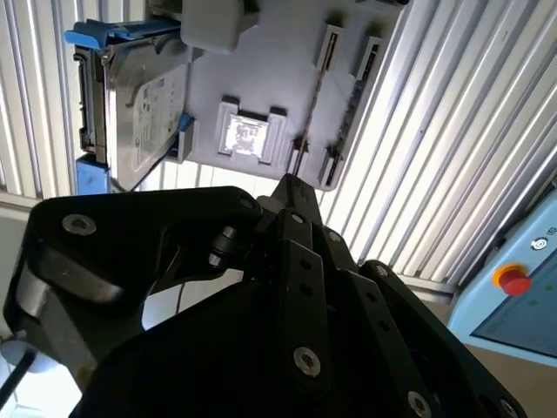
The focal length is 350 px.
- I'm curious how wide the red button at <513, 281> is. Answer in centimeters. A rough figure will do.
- 4 centimeters
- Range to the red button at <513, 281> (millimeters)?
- 375 millimeters
